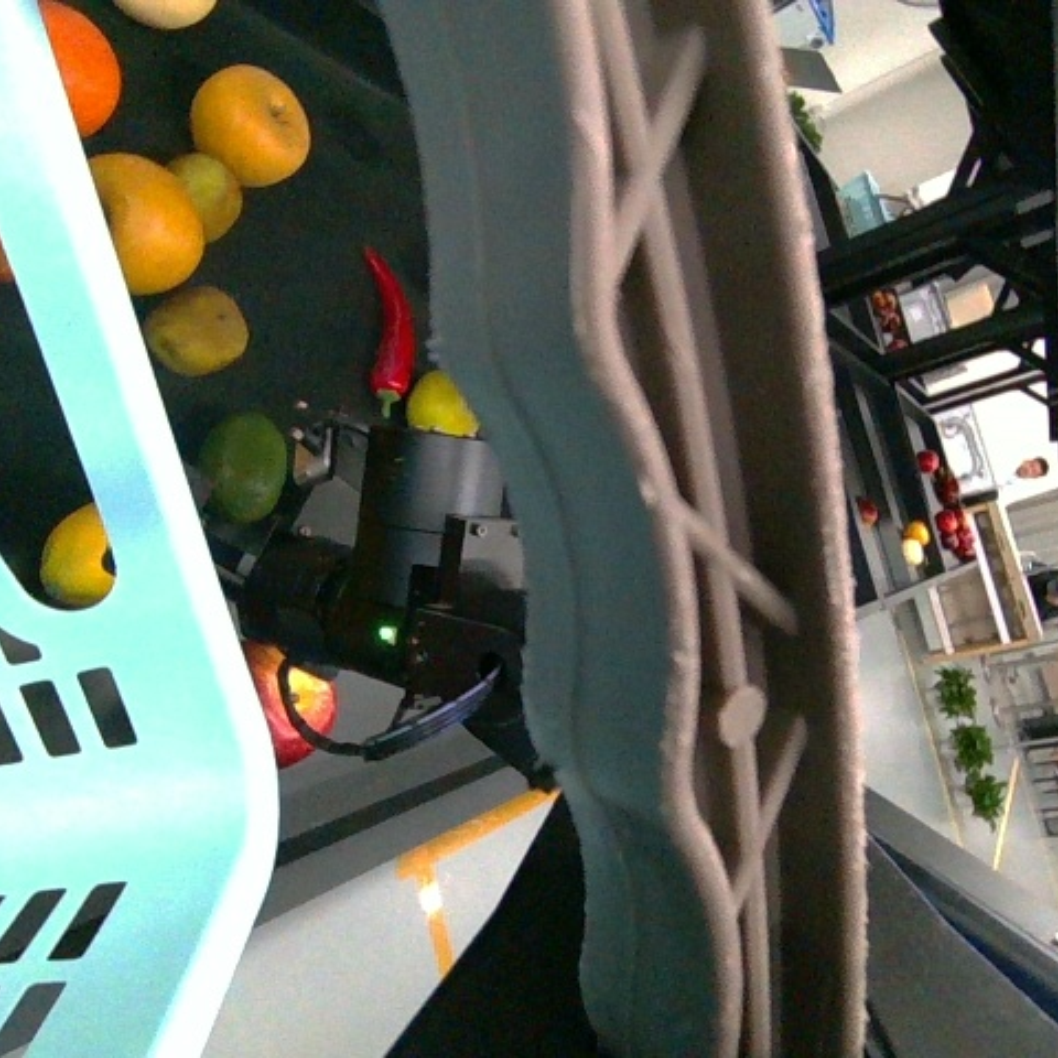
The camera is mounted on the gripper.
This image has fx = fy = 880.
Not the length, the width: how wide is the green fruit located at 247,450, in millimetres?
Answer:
53 millimetres
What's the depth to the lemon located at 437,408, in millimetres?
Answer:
740 millimetres
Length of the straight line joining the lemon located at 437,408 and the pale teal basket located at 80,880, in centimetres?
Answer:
55.7 centimetres
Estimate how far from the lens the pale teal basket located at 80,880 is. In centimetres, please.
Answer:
21.9 centimetres
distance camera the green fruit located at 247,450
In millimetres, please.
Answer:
552 millimetres
